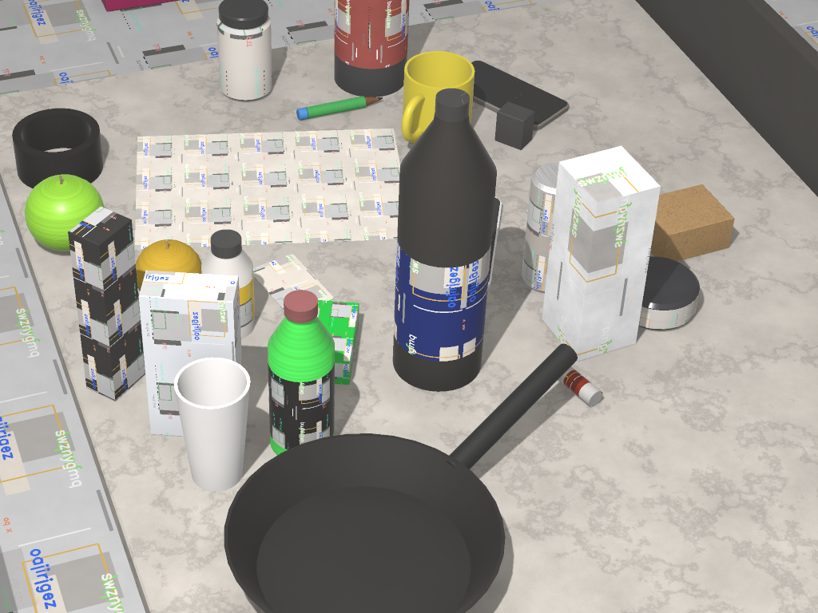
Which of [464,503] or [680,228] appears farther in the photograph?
[680,228]

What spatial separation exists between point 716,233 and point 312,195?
0.44 metres

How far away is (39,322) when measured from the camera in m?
3.08

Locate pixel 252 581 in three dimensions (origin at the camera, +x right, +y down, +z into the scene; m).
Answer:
(-0.133, 0.233, 1.457)

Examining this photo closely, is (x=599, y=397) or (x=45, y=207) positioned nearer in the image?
(x=599, y=397)

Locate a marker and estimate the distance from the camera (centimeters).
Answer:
(335, 107), 202.1 centimeters

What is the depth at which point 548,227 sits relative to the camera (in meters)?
1.73

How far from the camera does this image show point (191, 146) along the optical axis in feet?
6.46

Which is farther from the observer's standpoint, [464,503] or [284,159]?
[284,159]

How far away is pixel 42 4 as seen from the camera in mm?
3920

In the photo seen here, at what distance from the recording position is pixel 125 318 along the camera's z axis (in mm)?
1602

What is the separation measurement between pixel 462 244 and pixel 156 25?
8.078ft

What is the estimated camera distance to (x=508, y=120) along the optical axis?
1970 millimetres

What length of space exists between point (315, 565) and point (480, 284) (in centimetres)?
30.8

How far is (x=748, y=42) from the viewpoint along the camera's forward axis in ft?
6.58

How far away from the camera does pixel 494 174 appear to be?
1544 millimetres

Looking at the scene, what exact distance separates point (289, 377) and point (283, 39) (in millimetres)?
2417

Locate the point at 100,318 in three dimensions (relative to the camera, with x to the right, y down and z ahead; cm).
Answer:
(-28.4, 1.1, 158.0)
